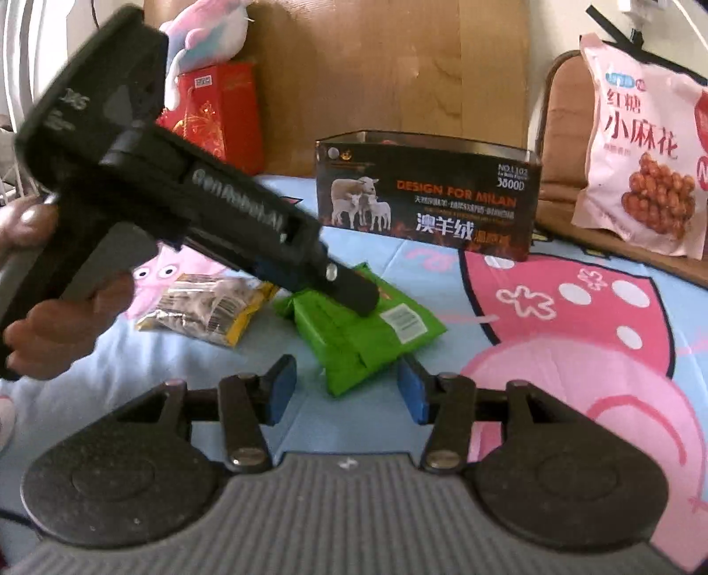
[INFO] the point at (542,437) observed depth: 54 millimeters
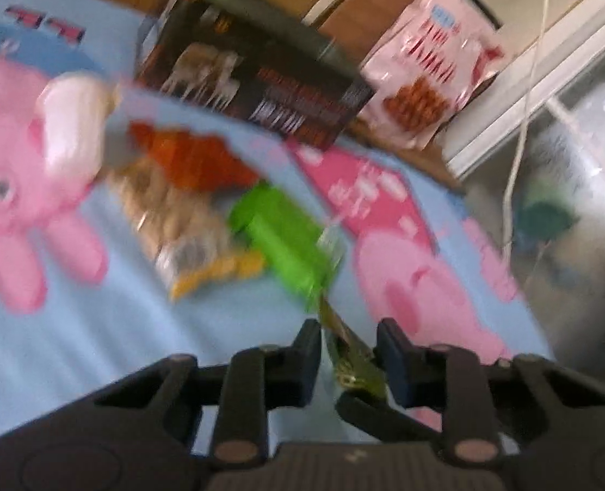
[INFO] the point at (87,430) observed depth: 62 millimeters
